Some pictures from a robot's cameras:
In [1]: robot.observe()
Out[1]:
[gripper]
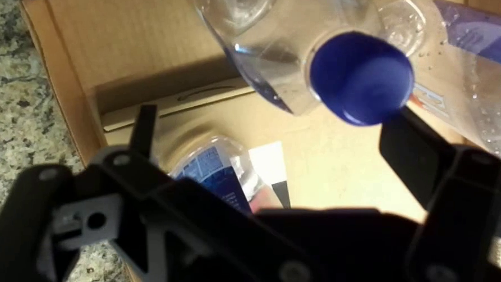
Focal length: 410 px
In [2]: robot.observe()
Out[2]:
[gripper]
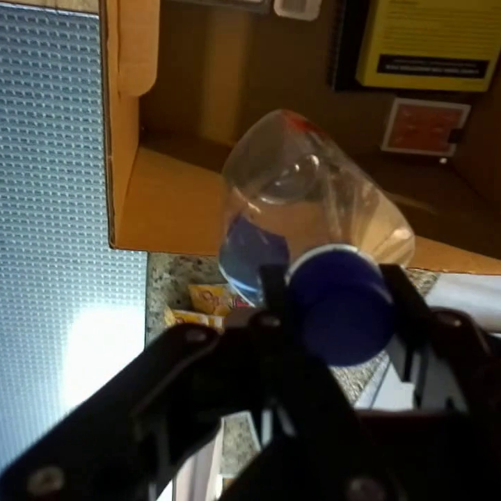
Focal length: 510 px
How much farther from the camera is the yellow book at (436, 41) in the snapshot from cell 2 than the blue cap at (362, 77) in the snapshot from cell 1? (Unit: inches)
15.6 inches

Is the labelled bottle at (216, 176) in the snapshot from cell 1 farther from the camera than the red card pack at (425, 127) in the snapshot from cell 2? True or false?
false

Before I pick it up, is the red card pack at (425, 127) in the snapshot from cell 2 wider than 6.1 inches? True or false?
false

